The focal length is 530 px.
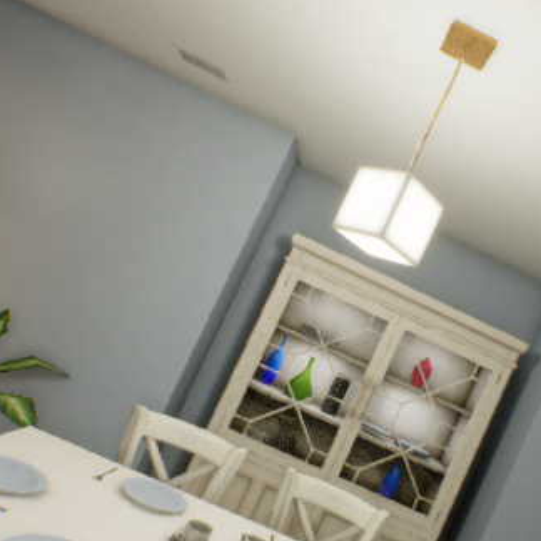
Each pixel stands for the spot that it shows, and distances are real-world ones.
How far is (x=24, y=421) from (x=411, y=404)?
2145 millimetres

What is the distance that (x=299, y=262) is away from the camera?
121 inches

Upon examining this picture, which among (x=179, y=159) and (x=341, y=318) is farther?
(x=341, y=318)

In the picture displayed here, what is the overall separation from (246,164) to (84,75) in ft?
3.26

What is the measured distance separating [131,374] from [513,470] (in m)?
2.24

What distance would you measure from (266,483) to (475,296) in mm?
1826

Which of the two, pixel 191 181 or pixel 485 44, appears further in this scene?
pixel 191 181

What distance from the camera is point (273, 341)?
343cm

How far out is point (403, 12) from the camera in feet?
5.48

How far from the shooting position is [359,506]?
210 centimetres

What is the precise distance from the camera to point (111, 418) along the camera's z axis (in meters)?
3.03

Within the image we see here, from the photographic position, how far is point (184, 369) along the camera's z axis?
3.05 metres

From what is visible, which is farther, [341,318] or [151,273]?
[341,318]

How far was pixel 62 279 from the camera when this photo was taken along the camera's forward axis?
315 centimetres

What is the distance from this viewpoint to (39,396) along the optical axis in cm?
308

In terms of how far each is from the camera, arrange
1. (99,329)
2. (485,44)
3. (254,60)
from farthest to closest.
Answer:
(99,329) → (254,60) → (485,44)

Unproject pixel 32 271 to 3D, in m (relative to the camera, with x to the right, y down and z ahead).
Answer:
(-1.25, 0.03, 3.17)

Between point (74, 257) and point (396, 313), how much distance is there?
5.92 ft

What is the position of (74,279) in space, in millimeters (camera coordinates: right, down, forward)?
(-1036, 75, 3149)

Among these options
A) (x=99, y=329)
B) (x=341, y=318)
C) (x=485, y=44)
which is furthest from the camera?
(x=341, y=318)

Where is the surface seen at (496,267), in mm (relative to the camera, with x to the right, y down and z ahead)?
(1556, -14, 3478)

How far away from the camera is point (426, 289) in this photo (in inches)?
138

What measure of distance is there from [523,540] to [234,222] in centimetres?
247
